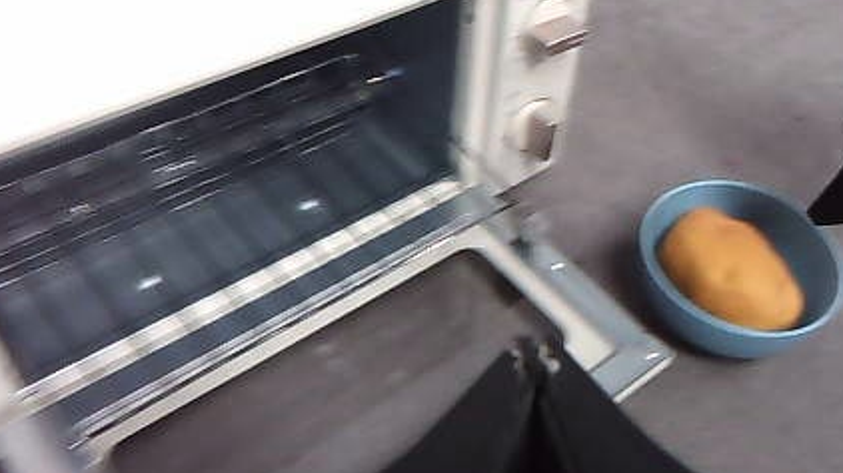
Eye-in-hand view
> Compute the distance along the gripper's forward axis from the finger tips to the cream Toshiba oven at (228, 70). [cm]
26.2 centimeters
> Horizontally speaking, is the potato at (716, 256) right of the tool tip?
yep
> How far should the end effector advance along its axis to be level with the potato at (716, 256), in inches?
15.0 inches
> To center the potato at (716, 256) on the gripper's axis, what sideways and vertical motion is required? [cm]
right by 10.6 centimeters, down by 15.7 centimeters
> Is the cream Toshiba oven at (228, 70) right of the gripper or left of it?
left
